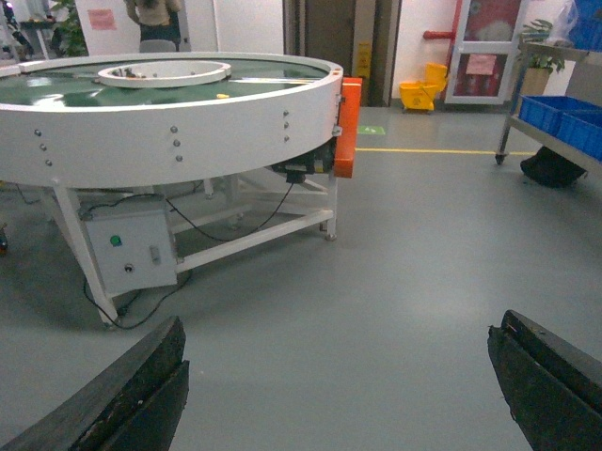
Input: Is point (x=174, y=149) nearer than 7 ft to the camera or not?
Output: Yes.
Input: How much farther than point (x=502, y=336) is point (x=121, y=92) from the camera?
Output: About 4.5 ft.
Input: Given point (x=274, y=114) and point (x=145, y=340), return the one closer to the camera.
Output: Point (x=145, y=340).
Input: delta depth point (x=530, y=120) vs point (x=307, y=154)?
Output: About 3.2 ft.
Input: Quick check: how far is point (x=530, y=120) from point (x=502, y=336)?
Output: About 10.1 ft.
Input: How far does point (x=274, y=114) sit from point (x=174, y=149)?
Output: About 1.1 ft.
